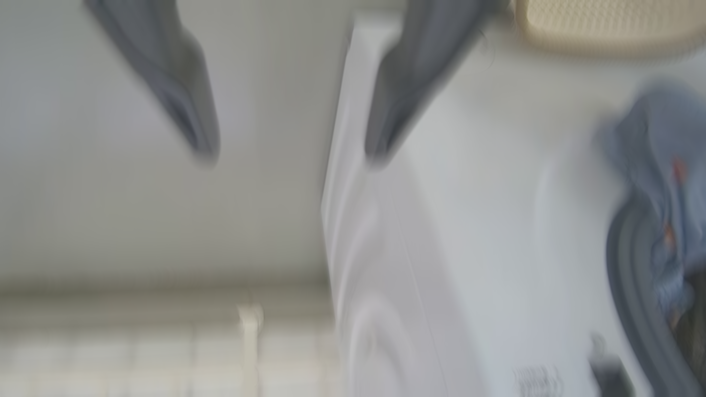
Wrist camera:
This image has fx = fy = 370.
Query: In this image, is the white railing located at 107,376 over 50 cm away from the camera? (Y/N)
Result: Y.
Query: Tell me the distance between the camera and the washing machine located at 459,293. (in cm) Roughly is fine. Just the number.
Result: 25
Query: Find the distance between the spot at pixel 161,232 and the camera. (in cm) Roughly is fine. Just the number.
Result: 75
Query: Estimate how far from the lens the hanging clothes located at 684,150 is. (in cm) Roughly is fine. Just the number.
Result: 32
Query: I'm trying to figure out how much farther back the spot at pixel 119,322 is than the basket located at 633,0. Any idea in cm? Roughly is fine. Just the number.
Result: 40
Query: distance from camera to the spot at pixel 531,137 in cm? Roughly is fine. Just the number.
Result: 36
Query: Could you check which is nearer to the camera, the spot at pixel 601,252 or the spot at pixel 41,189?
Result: spot at pixel 601,252
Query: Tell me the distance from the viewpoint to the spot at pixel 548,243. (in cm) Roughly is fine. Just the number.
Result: 30
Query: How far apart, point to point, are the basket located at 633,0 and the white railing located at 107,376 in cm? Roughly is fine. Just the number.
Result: 123
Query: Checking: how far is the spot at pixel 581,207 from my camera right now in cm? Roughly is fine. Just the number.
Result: 34
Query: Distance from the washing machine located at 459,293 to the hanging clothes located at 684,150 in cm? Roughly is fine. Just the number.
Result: 24
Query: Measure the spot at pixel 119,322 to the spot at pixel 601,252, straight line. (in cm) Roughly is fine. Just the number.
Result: 107
